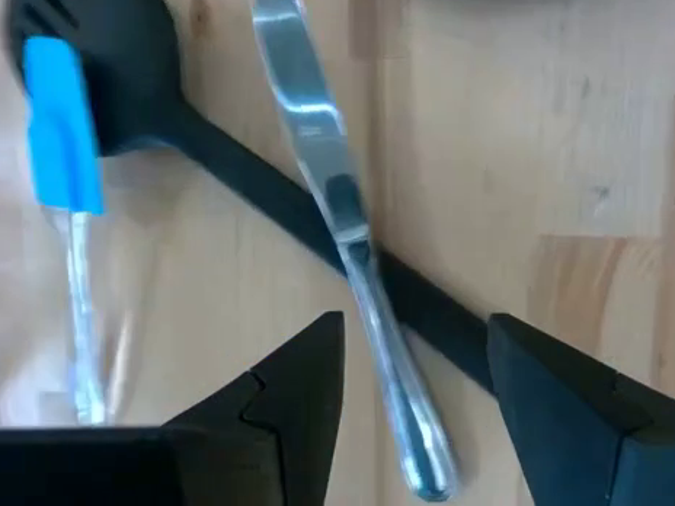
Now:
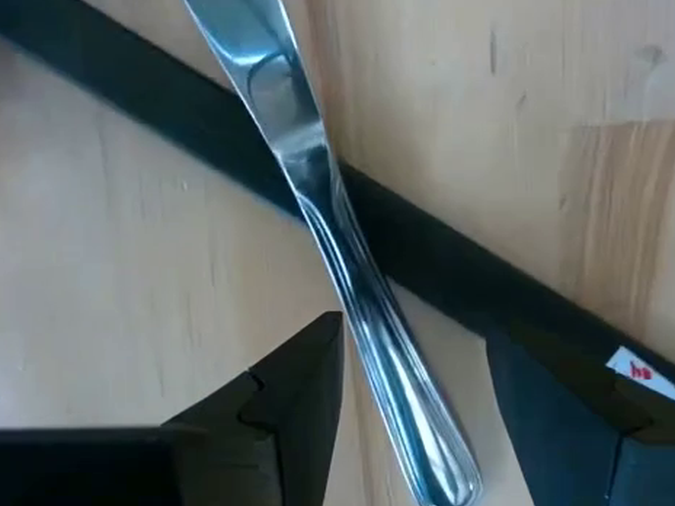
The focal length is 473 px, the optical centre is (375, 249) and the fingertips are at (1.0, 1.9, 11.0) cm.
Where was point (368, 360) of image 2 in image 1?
[388, 385]
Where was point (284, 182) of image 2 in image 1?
[339, 258]
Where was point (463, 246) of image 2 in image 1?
[458, 309]
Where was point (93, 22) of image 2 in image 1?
[246, 161]
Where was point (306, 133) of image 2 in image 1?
[359, 233]
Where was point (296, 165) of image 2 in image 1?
[347, 247]
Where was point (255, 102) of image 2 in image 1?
[326, 207]
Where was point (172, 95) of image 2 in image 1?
[284, 203]
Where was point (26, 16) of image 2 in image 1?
[210, 155]
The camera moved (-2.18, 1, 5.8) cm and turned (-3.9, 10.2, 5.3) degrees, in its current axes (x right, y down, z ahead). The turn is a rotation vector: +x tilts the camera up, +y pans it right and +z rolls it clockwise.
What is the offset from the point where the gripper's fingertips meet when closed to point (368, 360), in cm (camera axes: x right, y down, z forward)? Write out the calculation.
Same point in image 1: (388, 385)
Lens distortion: small
Without the rotation = (388, 385) rotated by (3.9, -10.2, -5.3) degrees = (315, 354)
Parallax in x = 315 - 368 = -53 px
Pixels from centre = 315 - 375 = -60 px
Depth = (focal length × move right - pixels from centre × move ahead) / parallax = (473 × (-2.18) - (-60) × 5.8) / (-53) = (-1031.14 - (-348)) / (-53) = -683.14 / (-53) = 12.9 cm
Right of the camera = (x - centre x) × depth / focal length = (368 - 375) × 12.9 / 473 = -0.2 cm
Down from the camera = (y - centre y) × depth / focal length = (360 - 249) × 12.9 / 473 = 3.0 cm
From the fingertips = (right, down, depth) - fingertips = (-0.2, 3.0, 12.9) - (1.0, 1.9, 11.0) = (-1.2, 1.1, 1.9) cm
Would the fingertips close on that exact spot? maybe
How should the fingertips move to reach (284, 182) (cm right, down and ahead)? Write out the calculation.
Same point in image 1: (339, 258)
Lens distortion: small
Without the rotation = (339, 258) rotated by (3.9, -10.2, -5.3) degrees = (252, 233)
Parallax in y = 233 - 182 = 51 px
Pixels from centre = 233 - 249 = -16 px
Depth = (focal length × move down - pixels from centre × move ahead) / parallax = (473 × 1 - (-16) × 5.8) / 51 = (473 - (-92.8)) / 51 = 565.8 / 51 = 11.1 cm
Right of the camera = (x - centre x) × depth / focal length = (284 - 375) × 11.1 / 473 = -2.1 cm
Down from the camera = (y - centre y) × depth / focal length = (182 - 249) × 11.1 / 473 = -1.6 cm
From the fingertips = (right, down, depth) - fingertips = (-2.1, -1.6, 11.1) - (1.0, 1.9, 11.0) = (-3.1, -3.5, 0.1) cm
Would the fingertips close on that exact spot? no
